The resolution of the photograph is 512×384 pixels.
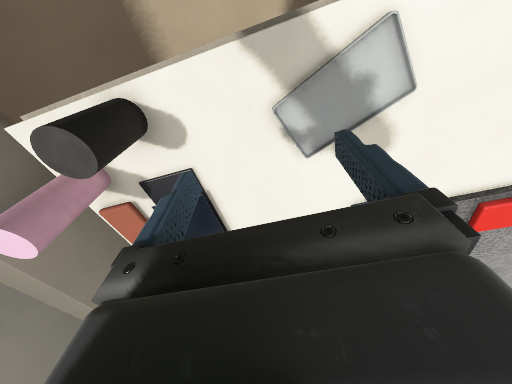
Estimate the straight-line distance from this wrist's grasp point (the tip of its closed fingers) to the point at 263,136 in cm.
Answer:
22.7

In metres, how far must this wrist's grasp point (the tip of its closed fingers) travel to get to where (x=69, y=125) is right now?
0.24

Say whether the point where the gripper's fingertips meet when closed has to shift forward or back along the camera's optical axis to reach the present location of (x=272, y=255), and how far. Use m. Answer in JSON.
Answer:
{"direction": "back", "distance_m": 0.094}

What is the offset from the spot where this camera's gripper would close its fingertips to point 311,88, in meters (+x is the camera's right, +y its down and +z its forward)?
(0.085, -0.145, 0.160)

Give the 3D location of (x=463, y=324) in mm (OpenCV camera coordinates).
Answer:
(37, 24, 34)

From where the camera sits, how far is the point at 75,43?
2.834ft

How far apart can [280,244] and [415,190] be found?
0.197ft

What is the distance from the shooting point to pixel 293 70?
0.30m

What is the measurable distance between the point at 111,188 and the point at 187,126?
0.25 metres

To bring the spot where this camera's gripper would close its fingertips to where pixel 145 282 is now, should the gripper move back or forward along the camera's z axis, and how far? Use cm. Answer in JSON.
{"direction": "back", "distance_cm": 8.8}

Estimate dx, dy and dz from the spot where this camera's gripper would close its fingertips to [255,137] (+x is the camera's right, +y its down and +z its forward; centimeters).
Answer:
(-0.5, -8.1, 21.3)

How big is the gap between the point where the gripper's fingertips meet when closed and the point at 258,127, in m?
0.22

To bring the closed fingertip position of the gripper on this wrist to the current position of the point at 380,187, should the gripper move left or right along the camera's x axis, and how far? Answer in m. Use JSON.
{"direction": "right", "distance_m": 0.051}

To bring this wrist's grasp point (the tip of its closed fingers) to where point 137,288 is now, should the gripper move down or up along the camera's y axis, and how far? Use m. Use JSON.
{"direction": "down", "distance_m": 0.054}

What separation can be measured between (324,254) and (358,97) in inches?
13.85

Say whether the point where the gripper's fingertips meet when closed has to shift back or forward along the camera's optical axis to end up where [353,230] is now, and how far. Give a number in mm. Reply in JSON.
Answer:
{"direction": "back", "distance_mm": 95}

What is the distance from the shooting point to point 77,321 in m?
1.18

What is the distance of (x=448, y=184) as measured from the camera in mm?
430

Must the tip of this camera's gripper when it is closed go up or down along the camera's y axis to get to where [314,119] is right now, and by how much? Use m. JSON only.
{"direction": "up", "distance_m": 0.106}

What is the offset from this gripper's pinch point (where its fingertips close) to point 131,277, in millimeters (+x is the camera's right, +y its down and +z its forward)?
(-47, 52, -84)
